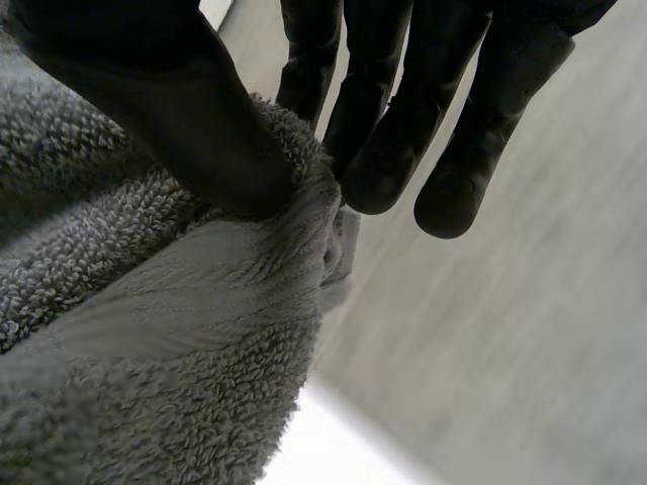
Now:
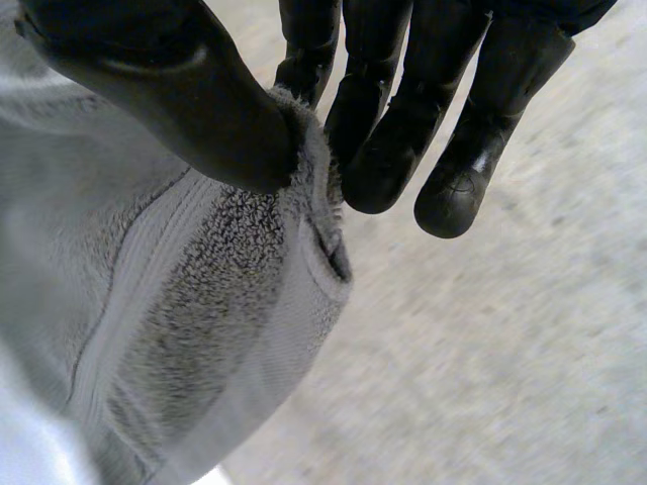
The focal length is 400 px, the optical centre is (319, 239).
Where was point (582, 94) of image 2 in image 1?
out of view
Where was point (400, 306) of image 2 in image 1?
[643, 289]
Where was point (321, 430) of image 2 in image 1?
[607, 458]
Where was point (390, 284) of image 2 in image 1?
[619, 269]
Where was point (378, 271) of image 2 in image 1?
[597, 259]
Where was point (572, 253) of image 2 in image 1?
out of view
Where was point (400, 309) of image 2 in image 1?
[645, 293]
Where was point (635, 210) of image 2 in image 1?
out of view
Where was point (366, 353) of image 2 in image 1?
[623, 353]
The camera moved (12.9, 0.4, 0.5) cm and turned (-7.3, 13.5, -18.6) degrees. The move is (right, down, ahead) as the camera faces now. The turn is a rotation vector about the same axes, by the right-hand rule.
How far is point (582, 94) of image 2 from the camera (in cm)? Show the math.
In image 1: out of view, so can't triangulate
Estimated depth ~ 55.0 cm
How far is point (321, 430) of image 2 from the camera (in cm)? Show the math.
In image 1: (607, 458)
Lens distortion: small
With the camera's turn undone = (607, 458) rotated by (7.3, -13.5, 18.6) degrees = (411, 430)
Disparity in x = 411 - 321 = 90 px
Pixels from centre = 411 - 319 = 92 px
Depth = (focal length * move right - pixels from centre * move ahead) / disparity = (400 * 12.9 - 92 * 0.5) / 90 = (5160 - 46) / 90 = 5114 / 90 = 56.8 cm
